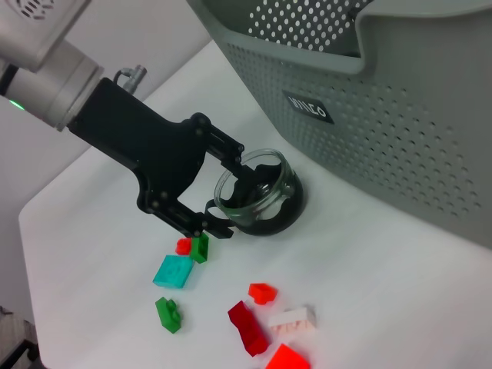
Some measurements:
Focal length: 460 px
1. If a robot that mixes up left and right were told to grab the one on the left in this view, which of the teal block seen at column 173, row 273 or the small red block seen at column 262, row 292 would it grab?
the small red block
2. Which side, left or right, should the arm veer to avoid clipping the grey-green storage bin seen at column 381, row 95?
left
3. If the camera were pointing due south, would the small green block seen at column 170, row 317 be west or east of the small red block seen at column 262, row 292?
east
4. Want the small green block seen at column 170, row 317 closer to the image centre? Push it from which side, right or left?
left
